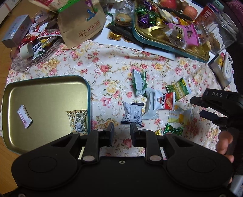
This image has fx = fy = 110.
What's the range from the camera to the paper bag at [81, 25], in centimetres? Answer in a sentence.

From where the picture was taken, the paper bag at [81, 25] is about 24 cm away.

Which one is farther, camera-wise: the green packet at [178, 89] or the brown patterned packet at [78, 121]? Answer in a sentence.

From the camera's viewpoint, the farther of the green packet at [178, 89] and the brown patterned packet at [78, 121] is the green packet.

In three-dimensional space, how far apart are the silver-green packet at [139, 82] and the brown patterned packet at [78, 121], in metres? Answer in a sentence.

The Euclidean distance from the silver-green packet at [139, 82] to the brown patterned packet at [78, 121] measures 0.16 m.

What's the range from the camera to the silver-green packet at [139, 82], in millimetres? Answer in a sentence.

The silver-green packet at [139, 82] is at a depth of 250 mm.

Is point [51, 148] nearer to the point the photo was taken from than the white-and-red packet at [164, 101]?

Yes.

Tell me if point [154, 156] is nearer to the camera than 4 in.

Yes.

